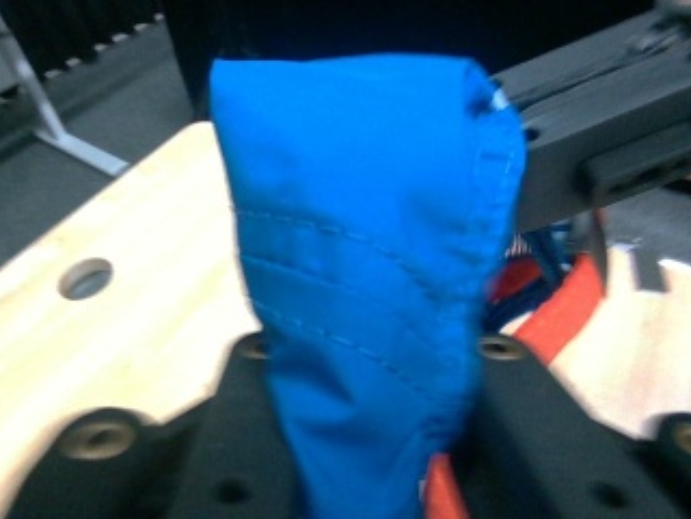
blue cloth visible = yes
viewer distance to the spot at pixel (553, 286) = 107 millimeters
